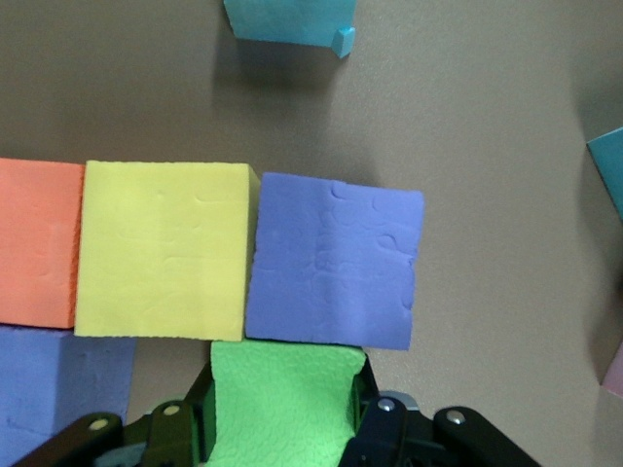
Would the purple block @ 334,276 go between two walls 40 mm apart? no
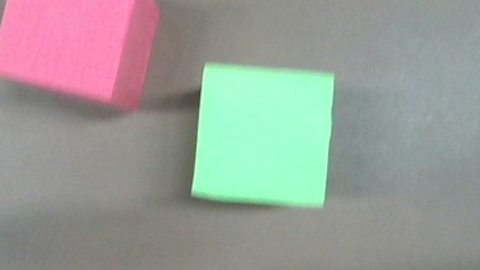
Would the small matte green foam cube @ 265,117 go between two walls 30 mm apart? no
